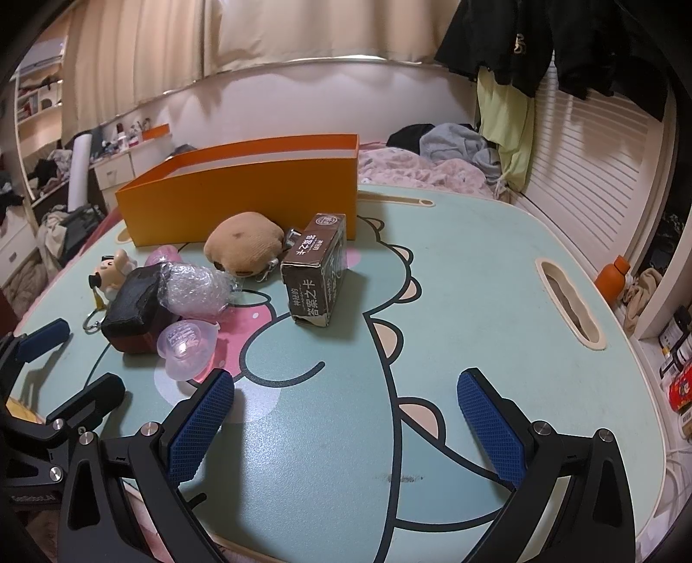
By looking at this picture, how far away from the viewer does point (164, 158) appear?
120.8 centimetres

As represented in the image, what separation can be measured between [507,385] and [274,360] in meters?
0.12

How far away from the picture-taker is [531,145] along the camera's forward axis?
0.68 meters

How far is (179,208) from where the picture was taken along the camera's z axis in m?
0.19

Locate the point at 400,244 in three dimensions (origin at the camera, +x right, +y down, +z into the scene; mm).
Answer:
(43, -39, 204)

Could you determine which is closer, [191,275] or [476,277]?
[191,275]

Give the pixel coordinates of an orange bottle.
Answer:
[611,279]

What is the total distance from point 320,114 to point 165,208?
1357 mm

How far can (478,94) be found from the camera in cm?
79.2

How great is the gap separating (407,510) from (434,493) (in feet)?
0.04

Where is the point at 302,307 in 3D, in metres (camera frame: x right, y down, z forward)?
(-0.021, 0.007, 0.130)

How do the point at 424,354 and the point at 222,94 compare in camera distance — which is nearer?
the point at 424,354

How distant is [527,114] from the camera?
2.063ft

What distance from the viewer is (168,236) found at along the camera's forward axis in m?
0.21

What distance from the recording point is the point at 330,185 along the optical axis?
17.5cm

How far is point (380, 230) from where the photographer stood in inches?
8.67

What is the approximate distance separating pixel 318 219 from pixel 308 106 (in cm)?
142.6

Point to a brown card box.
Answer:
[315,272]

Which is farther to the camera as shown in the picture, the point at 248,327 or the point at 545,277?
the point at 545,277
